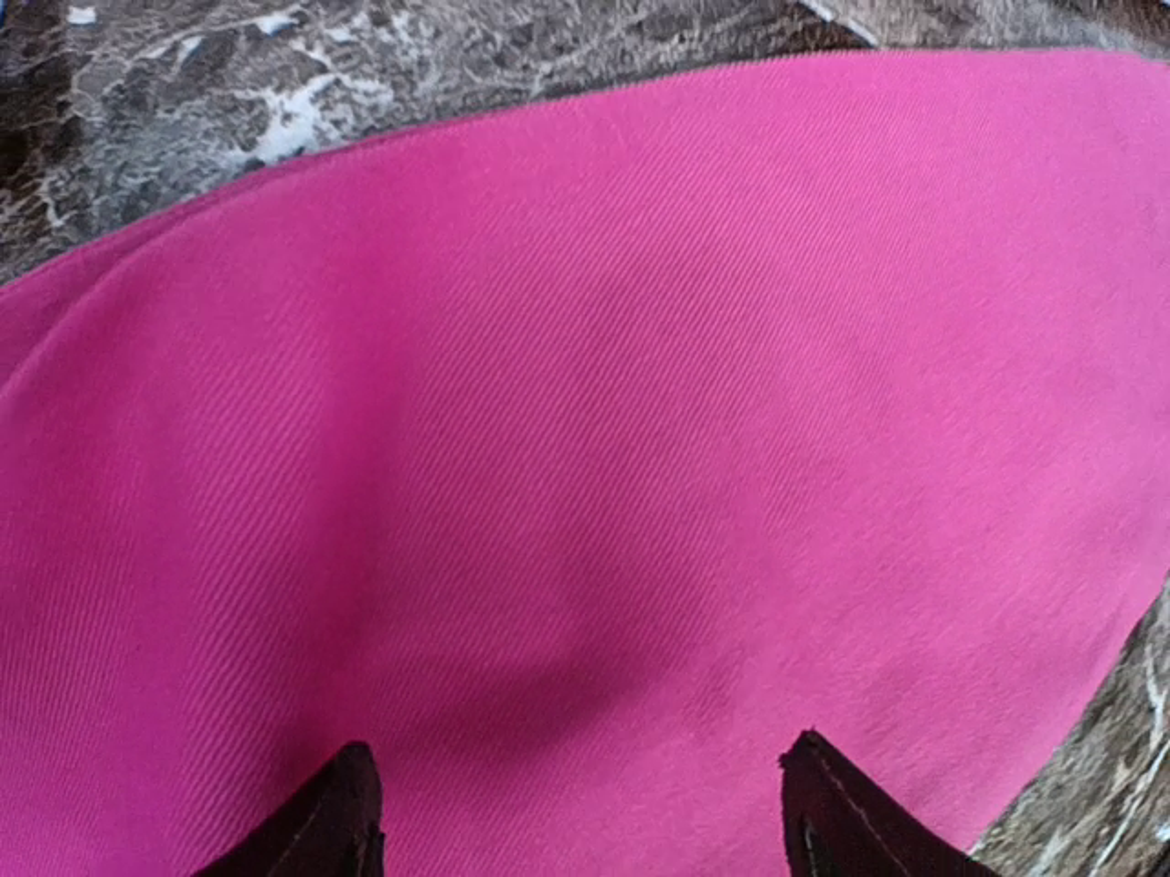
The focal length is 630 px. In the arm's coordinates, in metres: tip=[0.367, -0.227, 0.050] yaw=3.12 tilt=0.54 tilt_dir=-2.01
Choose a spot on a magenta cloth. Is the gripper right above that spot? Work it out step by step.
Magenta cloth: at (567, 452)
Spot straight below the gripper: (557, 726)
Error right in the picture ≈ 0.003 m
Error up in the picture ≈ 0.054 m
Picture right, in the arm's axes = (cos(yaw), sin(yaw)) = (cos(3.12), sin(3.12)) = (-1.000, 0.022)
Picture up, in the arm's axes = (-sin(yaw), cos(yaw)) = (-0.022, -1.000)
Move = error right × picture right + error up × picture up = 0.003 × (-1.000, 0.022) + 0.054 × (-0.022, -1.000) = (-0.004, -0.054) m
New position = tip + move = (0.367, -0.227) + (-0.004, -0.054) = (0.363, -0.281) m
Length of the move = √((-0.004)² + (-0.054)²) = 0.054 m
Lined up (within 0.02 m)? 0.054 ≥ 0.02, so no
